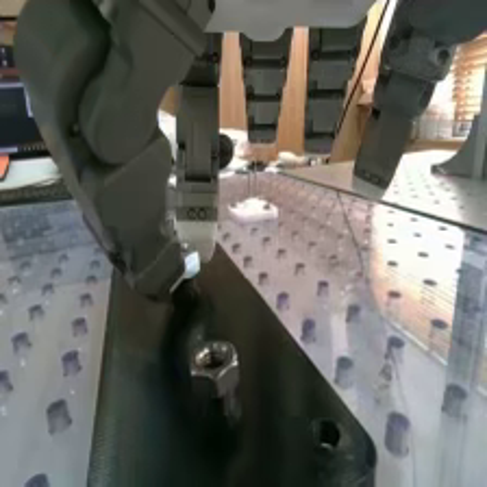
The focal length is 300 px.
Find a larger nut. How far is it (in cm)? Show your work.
Position in the image: (214, 364)
Edge pixels: (192, 369), (238, 369)
Size in pixels = 238 - 192 = 46 px
Real size ≈ 1.2 cm
Distance = focal length × real size / size in pixels = 300 × 1.2 / 46 = 7.8 cm
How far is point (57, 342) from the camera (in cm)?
13.3
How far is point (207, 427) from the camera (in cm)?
8.1
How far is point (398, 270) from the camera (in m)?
0.171
